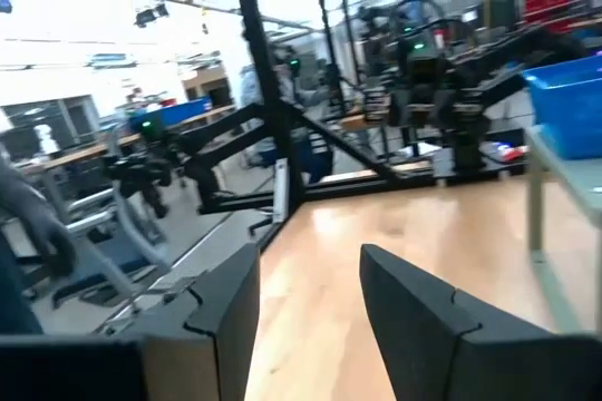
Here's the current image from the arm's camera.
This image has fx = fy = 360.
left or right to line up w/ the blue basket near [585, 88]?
Right, no doubt.
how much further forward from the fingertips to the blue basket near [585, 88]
I'd say 15.6 cm.
